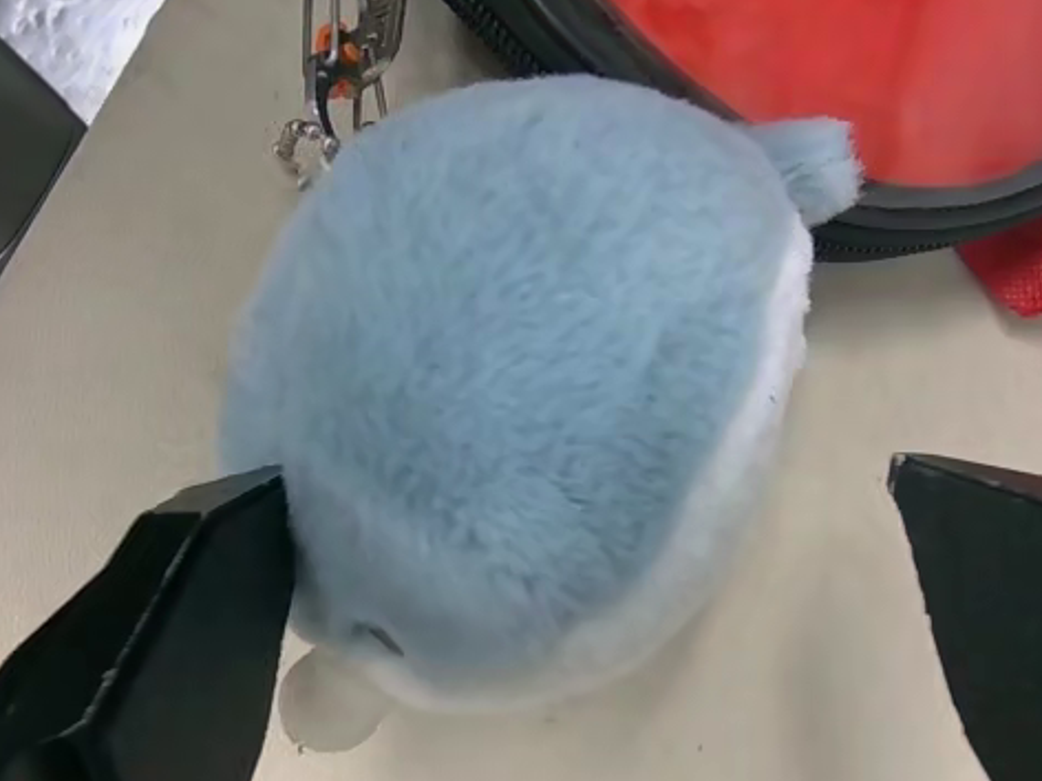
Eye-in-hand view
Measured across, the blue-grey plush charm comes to 5.9 cm.
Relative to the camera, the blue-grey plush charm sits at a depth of 8.5 cm.
